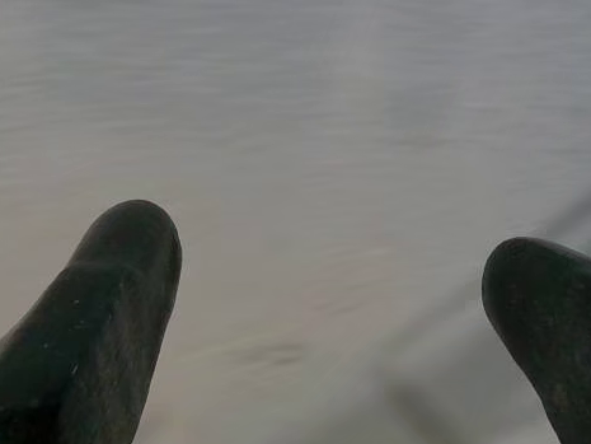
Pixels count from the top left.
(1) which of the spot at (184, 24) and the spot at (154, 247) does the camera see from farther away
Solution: The spot at (184, 24).
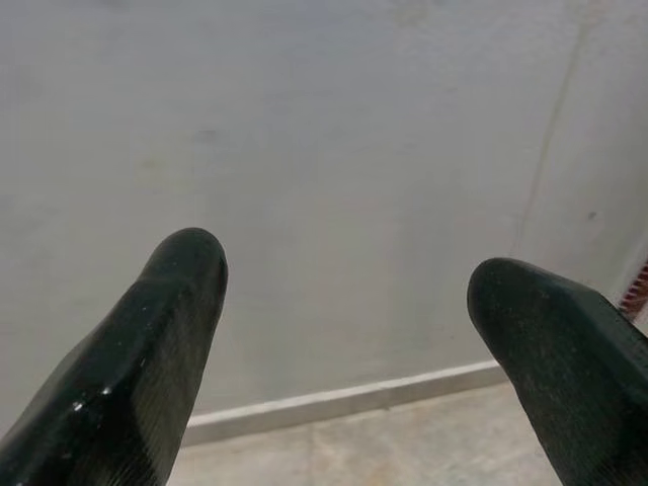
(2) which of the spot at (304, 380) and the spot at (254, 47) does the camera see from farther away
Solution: The spot at (304, 380).
